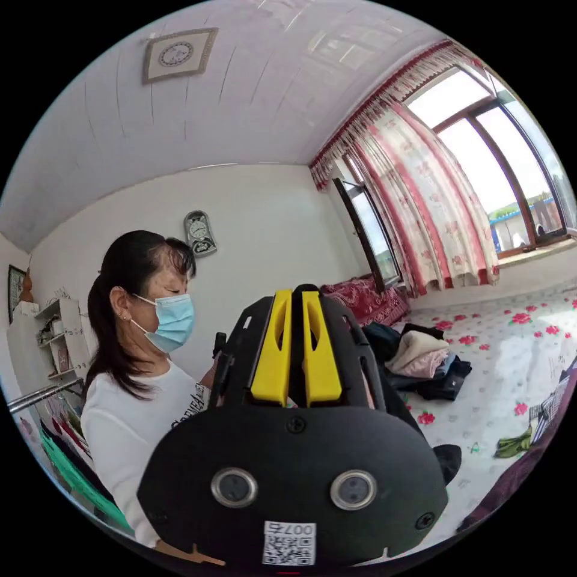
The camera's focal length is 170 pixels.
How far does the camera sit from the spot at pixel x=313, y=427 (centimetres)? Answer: 4.3 cm
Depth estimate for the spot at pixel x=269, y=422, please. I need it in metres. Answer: 0.045 m
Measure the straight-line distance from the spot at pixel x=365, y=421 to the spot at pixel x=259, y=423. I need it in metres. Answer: 0.035 m
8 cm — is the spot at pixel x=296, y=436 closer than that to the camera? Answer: Yes
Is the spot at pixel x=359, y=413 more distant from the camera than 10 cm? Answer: No
